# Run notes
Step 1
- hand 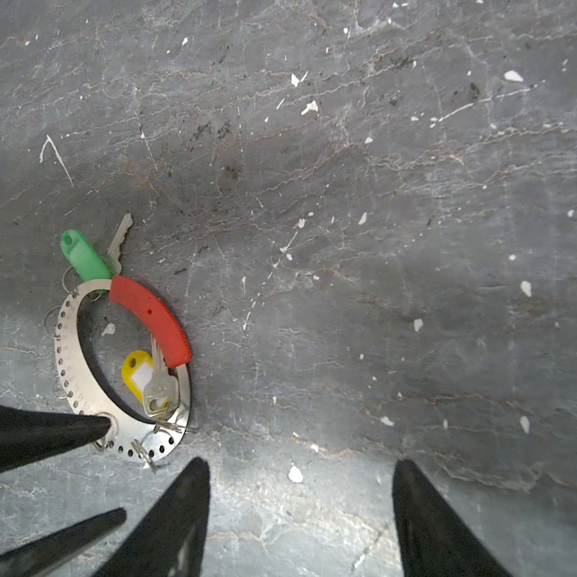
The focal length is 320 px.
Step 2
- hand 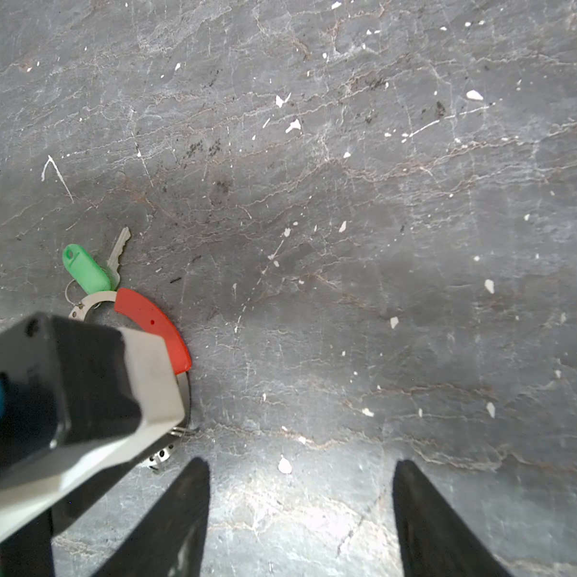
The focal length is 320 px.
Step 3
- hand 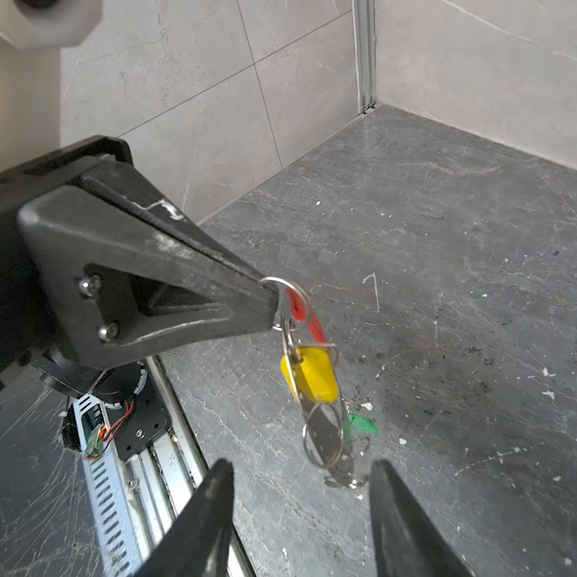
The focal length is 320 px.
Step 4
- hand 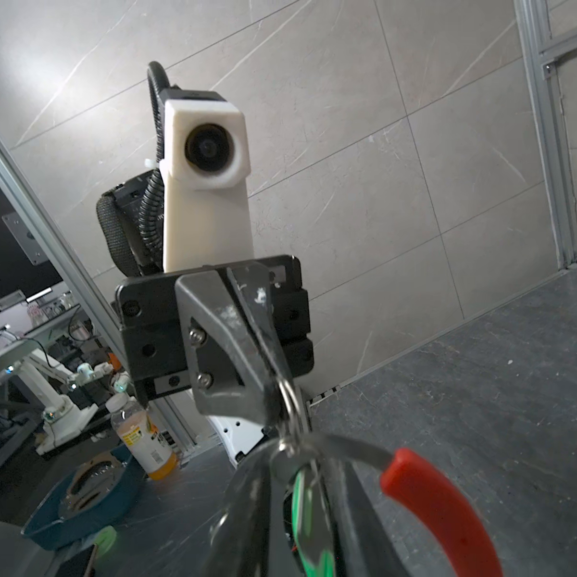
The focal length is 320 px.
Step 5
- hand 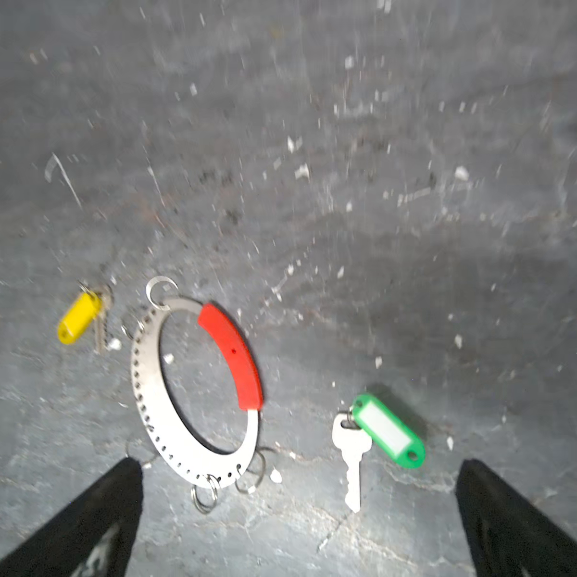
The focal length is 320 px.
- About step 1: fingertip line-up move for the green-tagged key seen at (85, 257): Left by 15 cm, up by 0 cm.
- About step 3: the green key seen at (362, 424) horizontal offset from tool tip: Right by 7 cm.
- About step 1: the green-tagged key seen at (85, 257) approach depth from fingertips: 16 cm.
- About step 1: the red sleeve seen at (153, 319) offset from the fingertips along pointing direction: 12 cm.
